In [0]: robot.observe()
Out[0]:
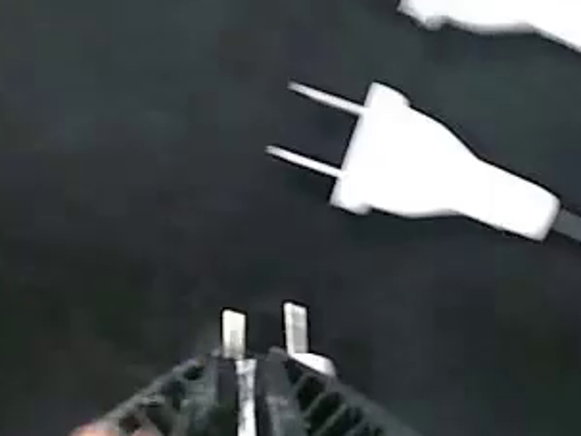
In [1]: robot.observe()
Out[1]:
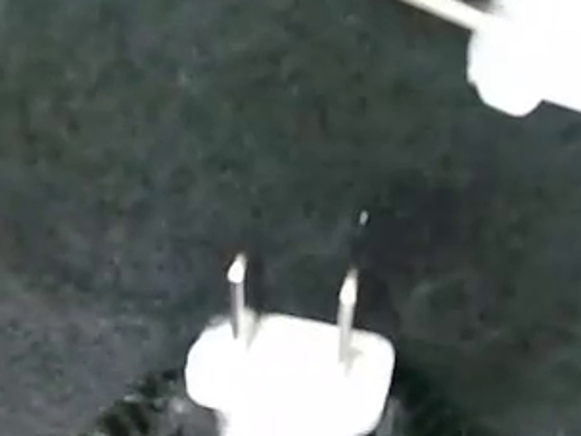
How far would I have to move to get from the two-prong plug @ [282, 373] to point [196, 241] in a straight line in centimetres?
It's about 1.8 centimeters.
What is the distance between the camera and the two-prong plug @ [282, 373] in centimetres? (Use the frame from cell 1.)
9.8 centimeters, roughly.
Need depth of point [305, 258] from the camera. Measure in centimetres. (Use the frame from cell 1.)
I'd estimate 9.5 centimeters.
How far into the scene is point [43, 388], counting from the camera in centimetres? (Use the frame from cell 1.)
Depth: 10.8 centimeters.
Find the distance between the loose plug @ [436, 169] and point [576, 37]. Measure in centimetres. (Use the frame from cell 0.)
The distance is about 3.6 centimeters.
